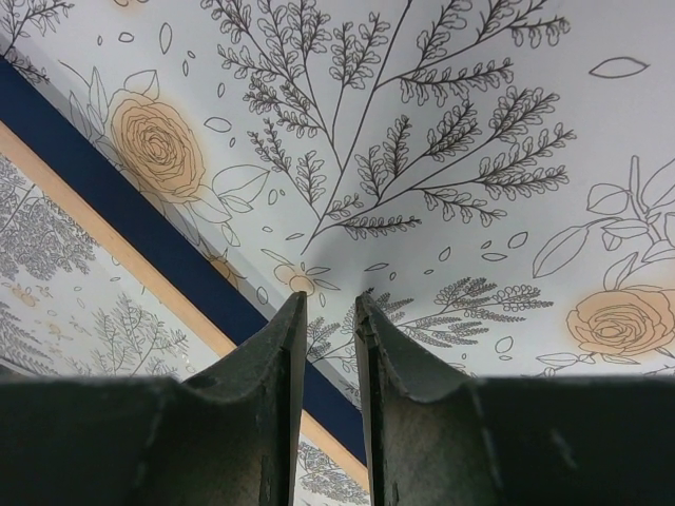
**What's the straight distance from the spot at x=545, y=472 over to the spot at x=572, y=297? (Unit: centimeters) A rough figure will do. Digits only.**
11

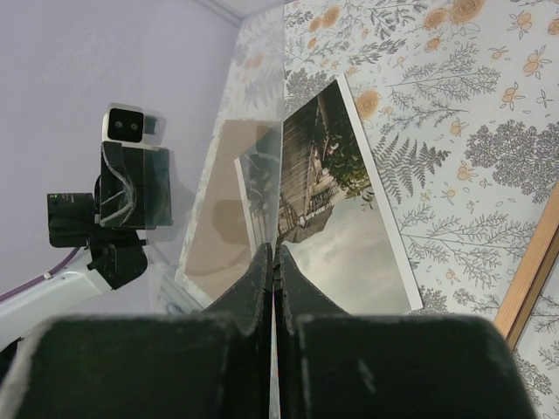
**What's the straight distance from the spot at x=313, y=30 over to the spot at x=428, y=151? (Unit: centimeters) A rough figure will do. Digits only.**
37

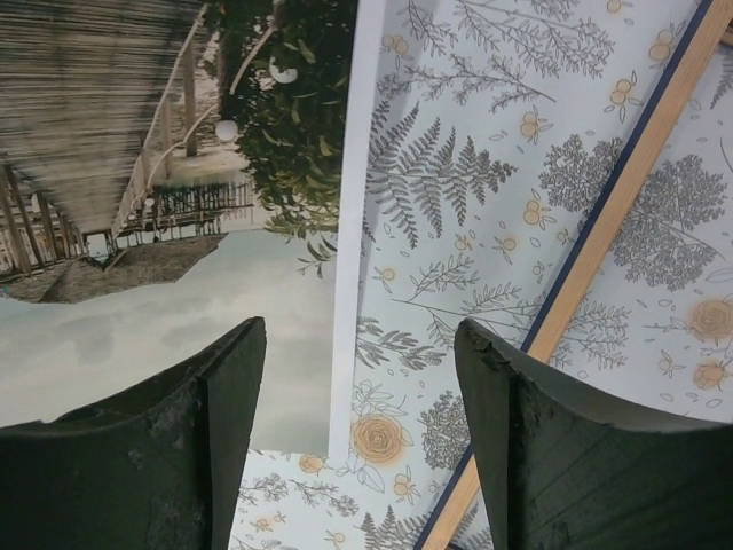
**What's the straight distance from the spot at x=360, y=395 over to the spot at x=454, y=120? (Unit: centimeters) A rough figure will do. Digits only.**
21

